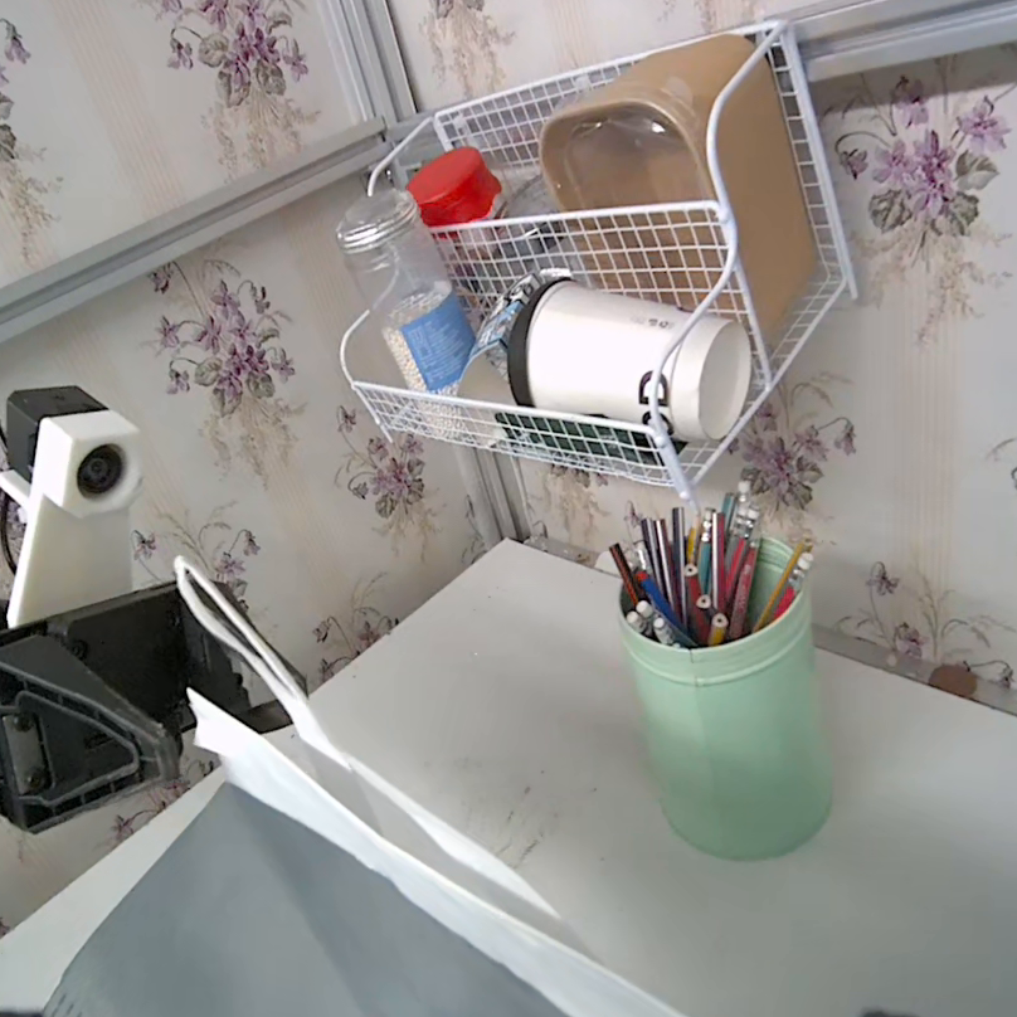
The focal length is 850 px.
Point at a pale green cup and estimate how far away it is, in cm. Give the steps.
Pixel: (733, 710)
Endpoints: (648, 746), (818, 719)
Size in pixels = √((818 - 648)² + (746 - 719)²) = 172 px
Real size ≈ 9.4 cm
Distance from the camera = focal length · real size / size in pixels = 850 · 9.4 / 172 = 46.5 cm
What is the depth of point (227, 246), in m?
0.708
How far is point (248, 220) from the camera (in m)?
0.675
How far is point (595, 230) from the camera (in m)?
0.499
